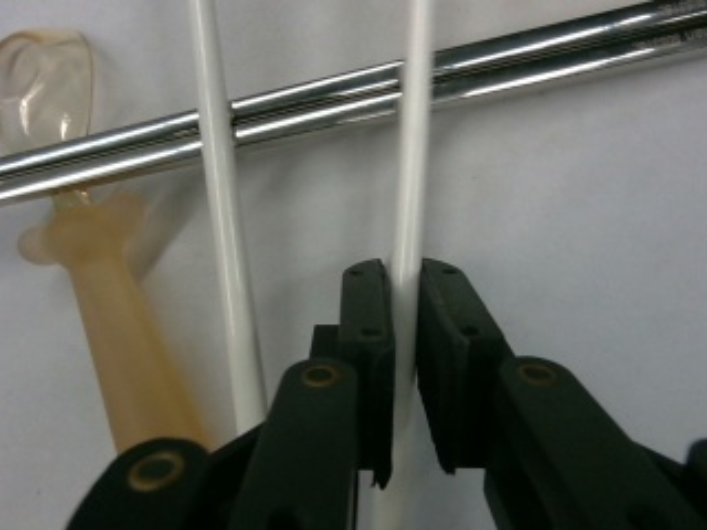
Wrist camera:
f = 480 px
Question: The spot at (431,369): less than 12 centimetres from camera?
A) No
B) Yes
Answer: B) Yes

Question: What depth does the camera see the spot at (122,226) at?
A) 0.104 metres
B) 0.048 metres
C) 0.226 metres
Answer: A) 0.104 metres

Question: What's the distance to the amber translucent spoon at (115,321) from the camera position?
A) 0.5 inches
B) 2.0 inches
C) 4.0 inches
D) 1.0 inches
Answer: C) 4.0 inches

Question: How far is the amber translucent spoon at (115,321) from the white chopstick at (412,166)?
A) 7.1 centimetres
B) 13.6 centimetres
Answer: A) 7.1 centimetres

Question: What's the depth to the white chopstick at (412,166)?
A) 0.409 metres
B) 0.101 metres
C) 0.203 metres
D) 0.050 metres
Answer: B) 0.101 metres

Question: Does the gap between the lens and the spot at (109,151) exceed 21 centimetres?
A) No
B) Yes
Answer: A) No

